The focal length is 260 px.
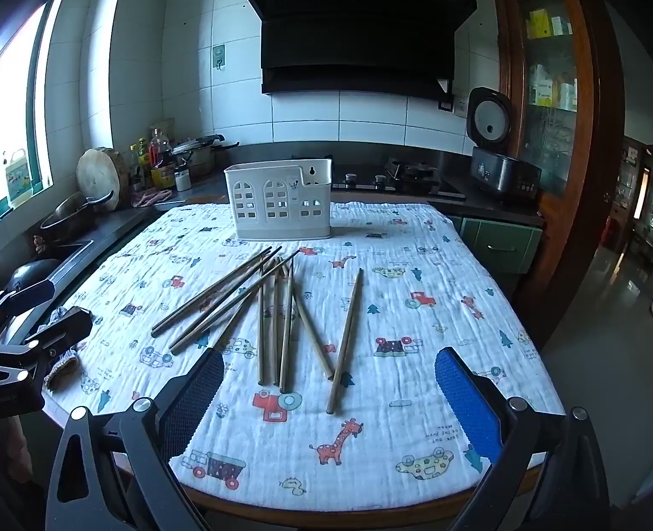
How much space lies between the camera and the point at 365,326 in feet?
0.99

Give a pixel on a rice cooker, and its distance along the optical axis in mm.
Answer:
(497,158), 809 mm

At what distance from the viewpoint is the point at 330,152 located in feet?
3.97

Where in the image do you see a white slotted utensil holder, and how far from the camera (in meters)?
(278, 207), 0.464 meters

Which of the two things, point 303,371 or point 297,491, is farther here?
point 303,371

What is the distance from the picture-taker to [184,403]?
6.9cm

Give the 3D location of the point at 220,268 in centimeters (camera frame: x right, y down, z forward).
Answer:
(-17.7, 0.5, 41.2)

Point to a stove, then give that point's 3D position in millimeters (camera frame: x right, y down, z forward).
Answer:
(391, 179), at (261, -347, 993)

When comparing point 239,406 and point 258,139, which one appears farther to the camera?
point 258,139

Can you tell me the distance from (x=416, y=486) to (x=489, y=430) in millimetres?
154

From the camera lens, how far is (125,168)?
757 millimetres

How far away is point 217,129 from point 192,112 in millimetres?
204

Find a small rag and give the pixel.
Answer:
(62, 362)

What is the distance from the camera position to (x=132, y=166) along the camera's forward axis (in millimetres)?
862

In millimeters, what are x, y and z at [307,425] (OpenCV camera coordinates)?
(-17, 139, 198)

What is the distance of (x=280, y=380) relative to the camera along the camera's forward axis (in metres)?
0.23

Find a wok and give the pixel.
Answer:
(69, 218)

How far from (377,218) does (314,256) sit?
230mm

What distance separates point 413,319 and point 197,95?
1471 millimetres

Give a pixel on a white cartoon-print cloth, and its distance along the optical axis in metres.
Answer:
[412,349], 0.270 metres

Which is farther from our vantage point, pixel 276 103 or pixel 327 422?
pixel 276 103

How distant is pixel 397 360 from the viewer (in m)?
0.26

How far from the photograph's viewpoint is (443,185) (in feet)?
3.18
